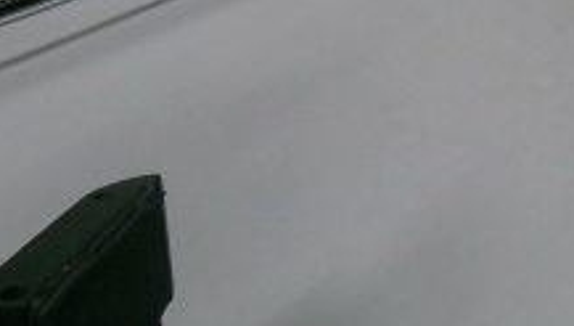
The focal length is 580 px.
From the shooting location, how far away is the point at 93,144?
0.580 feet

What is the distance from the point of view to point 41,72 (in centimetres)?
19.5

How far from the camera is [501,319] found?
0.141 metres

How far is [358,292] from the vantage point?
14.6 cm

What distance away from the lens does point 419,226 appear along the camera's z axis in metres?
0.158

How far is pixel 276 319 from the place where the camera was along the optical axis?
0.143m

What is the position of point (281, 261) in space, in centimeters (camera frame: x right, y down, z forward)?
(-0.1, 2.6, 15.2)

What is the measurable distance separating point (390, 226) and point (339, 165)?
25 millimetres

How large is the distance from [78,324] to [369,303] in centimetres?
8.9

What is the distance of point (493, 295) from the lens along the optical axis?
14.5cm

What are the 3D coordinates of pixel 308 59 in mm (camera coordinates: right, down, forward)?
(8, -35, 199)

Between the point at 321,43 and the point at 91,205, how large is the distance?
0.134m

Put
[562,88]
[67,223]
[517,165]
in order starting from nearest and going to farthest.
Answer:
[67,223]
[517,165]
[562,88]

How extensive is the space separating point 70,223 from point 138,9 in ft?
0.496

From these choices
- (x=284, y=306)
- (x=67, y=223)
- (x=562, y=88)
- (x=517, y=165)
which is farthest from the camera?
(x=562, y=88)

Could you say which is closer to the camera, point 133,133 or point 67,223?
point 67,223

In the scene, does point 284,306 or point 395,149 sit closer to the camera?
point 284,306

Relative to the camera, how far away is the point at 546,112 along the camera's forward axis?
0.183 metres

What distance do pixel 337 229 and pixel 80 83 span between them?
0.097 m

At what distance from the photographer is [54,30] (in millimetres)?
207

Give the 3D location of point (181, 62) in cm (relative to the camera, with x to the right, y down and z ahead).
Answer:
(-3.5, -3.4, 19.8)

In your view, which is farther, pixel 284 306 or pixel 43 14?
pixel 43 14

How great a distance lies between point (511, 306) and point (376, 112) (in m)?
0.073
